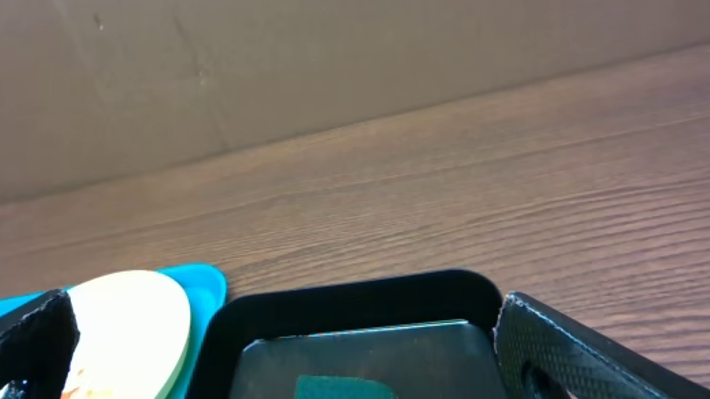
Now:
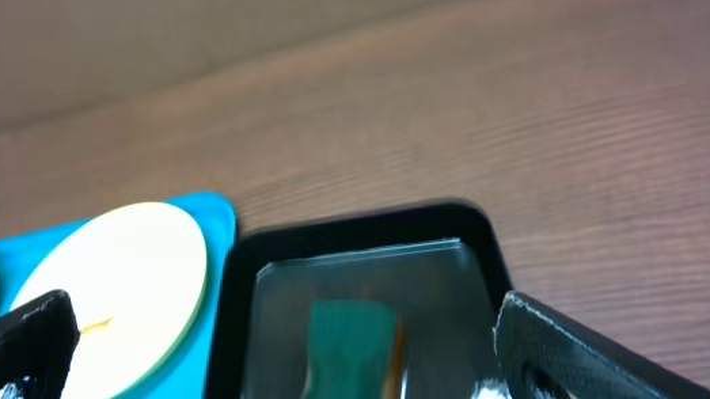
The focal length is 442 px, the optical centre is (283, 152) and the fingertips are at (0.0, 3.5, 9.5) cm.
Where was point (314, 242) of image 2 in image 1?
[308, 314]
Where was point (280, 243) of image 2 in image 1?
[270, 312]
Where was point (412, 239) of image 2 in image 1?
[415, 319]
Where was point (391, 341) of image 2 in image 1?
out of view
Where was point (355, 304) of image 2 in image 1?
[347, 380]
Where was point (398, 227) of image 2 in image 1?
[400, 301]
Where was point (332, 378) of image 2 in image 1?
out of view
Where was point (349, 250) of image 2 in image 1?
[346, 329]
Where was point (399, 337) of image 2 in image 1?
out of view
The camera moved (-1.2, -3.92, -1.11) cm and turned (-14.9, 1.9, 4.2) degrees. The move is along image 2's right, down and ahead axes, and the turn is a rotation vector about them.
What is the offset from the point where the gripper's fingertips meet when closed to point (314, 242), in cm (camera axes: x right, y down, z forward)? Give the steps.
Match in image 1: (308, 314)
Lens distortion: small
Without the rotation = (308, 314) rotated by (14.9, -1.9, -4.2) degrees = (299, 191)
Disparity in y = 191 − 242 = -51 px
Pixels from centre = 191 − 152 = 39 px
Depth = (focal length × move down − pixels from centre × move ahead) ÷ disparity = (442 × (-3.92) − 39 × (-1.11)) ÷ (-51) = (-1732.64 − (-43.29)) ÷ (-51) = -1689.35 ÷ (-51) = 33.1 cm
Right of the camera = (x − centre x) × depth ÷ focal length = (314 − 283) × 33.1 ÷ 442 = 2.3 cm
Down from the camera = (y − centre y) × depth ÷ focal length = (242 − 152) × 33.1 ÷ 442 = 6.7 cm
Offset = (right, down, depth) − fingertips = (2.3, 6.7, 33.1) − (0.0, 3.5, 9.5) = (2.3, 3.2, 23.6) cm
Between the fingers? no
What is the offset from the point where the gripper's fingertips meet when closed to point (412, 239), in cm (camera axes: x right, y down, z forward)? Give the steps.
Match in image 1: (415, 319)
Lens distortion: small
Without the rotation = (415, 319) rotated by (14.9, -1.9, -4.2) degrees = (399, 187)
Disparity in y = 187 − 239 = -52 px
Pixels from centre = 187 − 152 = 35 px
Depth = (focal length × move down − pixels from centre × move ahead) ÷ disparity = (442 × (-3.92) − 35 × (-1.11)) ÷ (-52) = (-1732.64 − (-38.85)) ÷ (-52) = -1693.79 ÷ (-52) = 32.6 cm
Right of the camera = (x − centre x) × depth ÷ focal length = (412 − 283) × 32.6 ÷ 442 = 9.5 cm
Down from the camera = (y − centre y) × depth ÷ focal length = (239 − 152) × 32.6 ÷ 442 = 6.4 cm
Offset = (right, down, depth) − fingertips = (9.5, 6.4, 32.6) − (0.0, 3.5, 9.5) = (9.5, 2.9, 23.1) cm
Between the fingers? no
